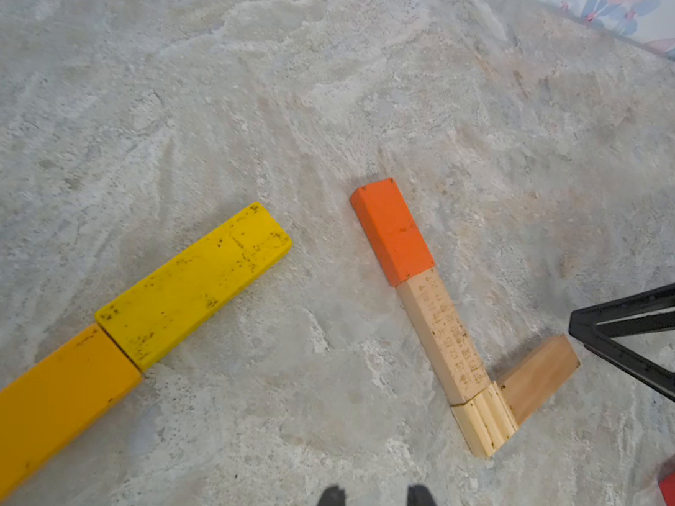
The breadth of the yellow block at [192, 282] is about 31 mm.
